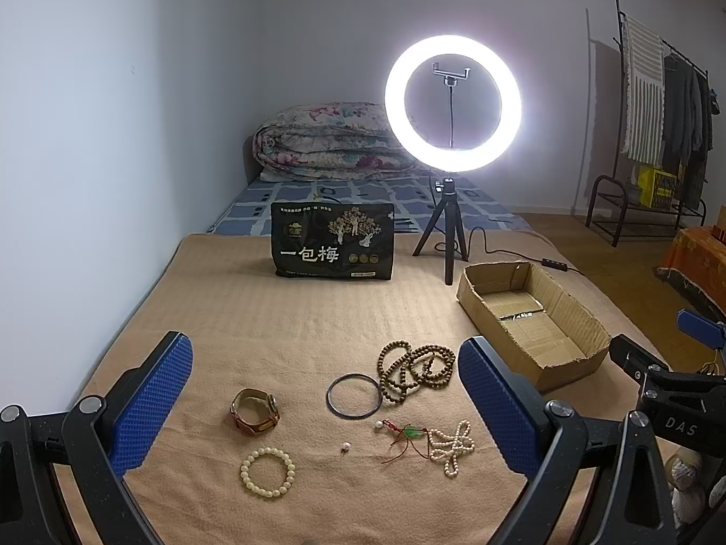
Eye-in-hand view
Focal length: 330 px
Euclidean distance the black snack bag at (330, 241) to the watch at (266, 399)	329 millimetres
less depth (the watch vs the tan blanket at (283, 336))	the watch
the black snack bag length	231 millimetres
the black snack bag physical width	140 millimetres
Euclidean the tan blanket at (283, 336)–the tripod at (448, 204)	396 millimetres
